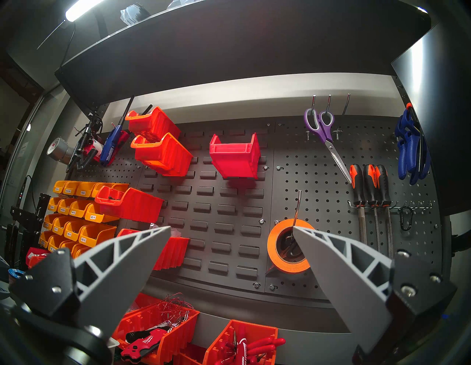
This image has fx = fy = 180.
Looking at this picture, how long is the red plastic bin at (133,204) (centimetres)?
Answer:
17.4 centimetres
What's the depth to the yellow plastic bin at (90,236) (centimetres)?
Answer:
52.8 centimetres
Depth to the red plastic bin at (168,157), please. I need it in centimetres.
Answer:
46.5 centimetres
